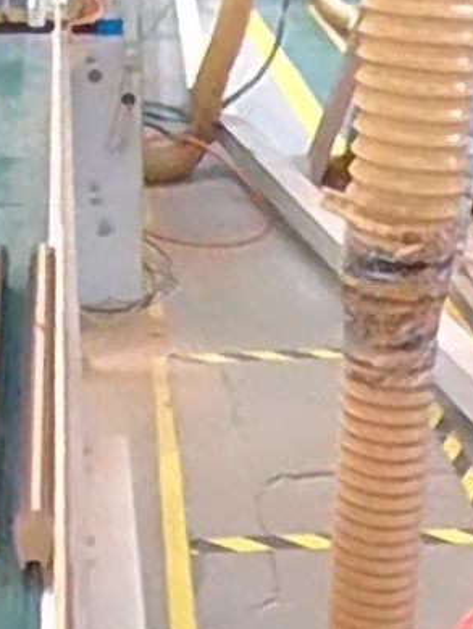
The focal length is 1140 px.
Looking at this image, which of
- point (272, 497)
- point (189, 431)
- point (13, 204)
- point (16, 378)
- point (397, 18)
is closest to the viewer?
point (397, 18)

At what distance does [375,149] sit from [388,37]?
0.113 meters

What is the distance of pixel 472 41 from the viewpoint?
1145 mm

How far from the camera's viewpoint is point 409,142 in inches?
46.50

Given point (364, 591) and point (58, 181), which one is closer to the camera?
point (364, 591)

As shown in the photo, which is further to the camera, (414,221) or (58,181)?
(58,181)

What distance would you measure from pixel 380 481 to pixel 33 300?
46.6cm

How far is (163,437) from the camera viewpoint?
2752 millimetres

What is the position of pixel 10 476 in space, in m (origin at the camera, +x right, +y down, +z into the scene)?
(-0.217, 0.156, 1.080)

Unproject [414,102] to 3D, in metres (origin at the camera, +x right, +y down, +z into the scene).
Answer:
(0.177, -0.213, 1.162)

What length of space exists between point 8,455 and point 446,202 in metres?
0.519

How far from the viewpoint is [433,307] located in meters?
1.244

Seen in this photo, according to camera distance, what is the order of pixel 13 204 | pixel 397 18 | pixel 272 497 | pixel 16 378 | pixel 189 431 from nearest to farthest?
pixel 397 18
pixel 16 378
pixel 13 204
pixel 272 497
pixel 189 431

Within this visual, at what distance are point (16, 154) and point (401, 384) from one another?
963 millimetres

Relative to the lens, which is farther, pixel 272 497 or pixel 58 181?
pixel 272 497

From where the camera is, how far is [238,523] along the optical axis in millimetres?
2421

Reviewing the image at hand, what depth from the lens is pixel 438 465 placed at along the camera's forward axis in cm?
259.0

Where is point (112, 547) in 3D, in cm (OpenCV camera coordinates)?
(-12.8, 24.0, 115.7)

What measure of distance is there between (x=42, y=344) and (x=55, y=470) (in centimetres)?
26.8

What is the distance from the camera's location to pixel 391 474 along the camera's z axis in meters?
1.319

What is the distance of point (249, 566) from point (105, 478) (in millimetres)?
1098

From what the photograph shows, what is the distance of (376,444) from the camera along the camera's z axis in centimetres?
131.3

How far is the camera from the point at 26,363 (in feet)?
4.154
